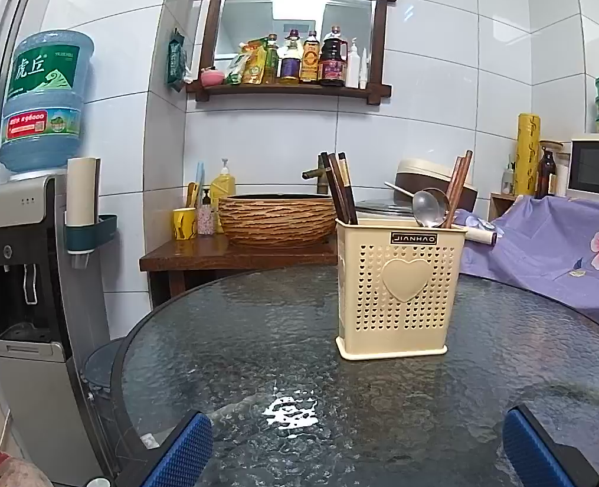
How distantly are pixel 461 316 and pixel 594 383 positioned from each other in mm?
257

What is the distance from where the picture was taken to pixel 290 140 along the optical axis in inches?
54.60

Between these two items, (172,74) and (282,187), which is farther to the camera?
(282,187)

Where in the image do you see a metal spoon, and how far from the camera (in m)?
[428,203], 0.418 m

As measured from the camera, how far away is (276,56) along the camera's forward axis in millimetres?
1271

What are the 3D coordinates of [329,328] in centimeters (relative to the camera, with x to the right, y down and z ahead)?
(4.1, 12.0, 50.4)

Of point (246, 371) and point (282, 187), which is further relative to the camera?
point (282, 187)

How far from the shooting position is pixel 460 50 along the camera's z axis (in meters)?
1.321

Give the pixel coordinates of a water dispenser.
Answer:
(28, 287)

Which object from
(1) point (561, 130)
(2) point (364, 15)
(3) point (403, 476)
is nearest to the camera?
(3) point (403, 476)

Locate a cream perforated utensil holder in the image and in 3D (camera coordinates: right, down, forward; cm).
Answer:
(397, 290), at (10.8, 5.1, 38.9)

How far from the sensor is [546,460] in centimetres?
6.2

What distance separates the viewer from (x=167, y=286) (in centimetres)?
110.5

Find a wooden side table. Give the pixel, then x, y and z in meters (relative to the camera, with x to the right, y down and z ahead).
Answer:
(218, 258), at (-0.222, 0.036, 0.980)

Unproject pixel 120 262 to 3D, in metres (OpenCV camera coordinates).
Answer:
(-0.559, 0.036, 1.031)

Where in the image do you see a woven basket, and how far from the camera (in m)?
(276, 216), 0.997 m

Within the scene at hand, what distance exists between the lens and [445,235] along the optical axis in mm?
379

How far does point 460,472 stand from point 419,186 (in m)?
1.095

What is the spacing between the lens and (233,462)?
0.240 m

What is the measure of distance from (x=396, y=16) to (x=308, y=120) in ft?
2.023

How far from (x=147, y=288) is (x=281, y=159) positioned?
0.699m

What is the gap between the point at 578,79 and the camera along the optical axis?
1025 mm

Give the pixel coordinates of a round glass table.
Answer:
(300, 440)
